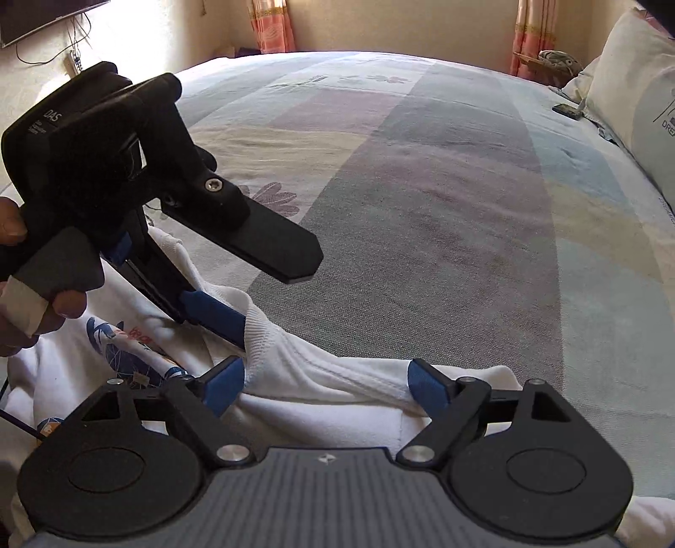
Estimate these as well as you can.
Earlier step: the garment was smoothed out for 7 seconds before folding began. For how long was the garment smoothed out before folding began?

7 seconds

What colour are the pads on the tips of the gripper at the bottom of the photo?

Dark blue

Camera-to-spot at pixel (198, 420) range? A rough figure will do. Say it as you would aloud.

Seven centimetres.

Is it the case that the spot at pixel (365, 63) lies farther from the camera than the spot at pixel (355, 269)? (Y/N)

Y.

how far away is the spot at pixel (528, 327) from the camera in this shot
A rough figure will do. Say it as you would aloud.

Nineteen centimetres.

Depth reading at the white sweatshirt seen at (338, 373)? A rough figure will do. Say it as you would aloud.

Fourteen centimetres.

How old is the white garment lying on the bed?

The photo can't show how old the garment is.

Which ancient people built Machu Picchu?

The Inca

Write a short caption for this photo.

A hand-held gripper works on a white garment on a bed with a checked cover.

